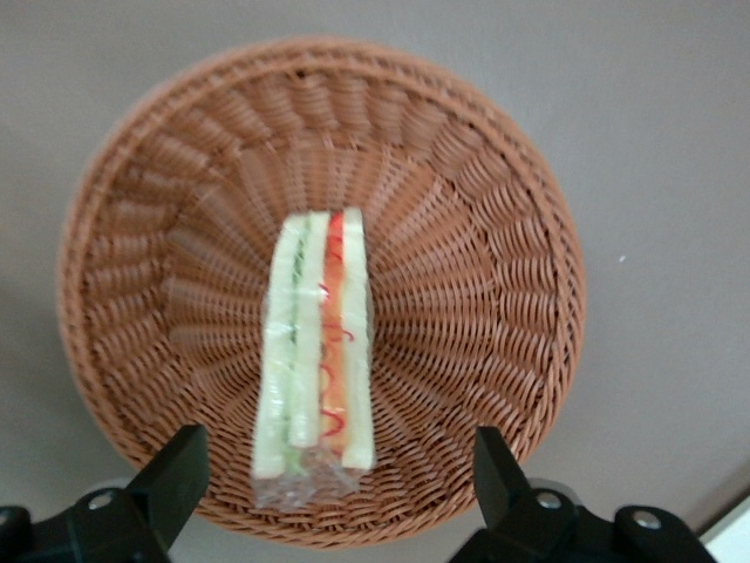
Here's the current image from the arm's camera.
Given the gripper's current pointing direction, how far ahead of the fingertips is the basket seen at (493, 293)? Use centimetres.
To be level with the basket seen at (493, 293), the gripper must still advance 13.1cm.
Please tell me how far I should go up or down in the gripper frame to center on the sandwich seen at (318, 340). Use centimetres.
The up/down move of the end effector in its own frame that lines it up with the sandwich seen at (318, 340) is 2.1cm up.
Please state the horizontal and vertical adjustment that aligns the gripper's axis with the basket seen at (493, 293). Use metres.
In the gripper frame, pointing the fingers straight at the basket seen at (493, 293) calls for a shift of 0.086m to the right and 0.027m up.
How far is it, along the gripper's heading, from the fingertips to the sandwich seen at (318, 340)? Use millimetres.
Along the tool axis, the sandwich seen at (318, 340) sits beyond the tool tip by 45mm.
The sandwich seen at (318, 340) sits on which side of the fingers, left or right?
The side of the gripper that the sandwich seen at (318, 340) is on is the left.
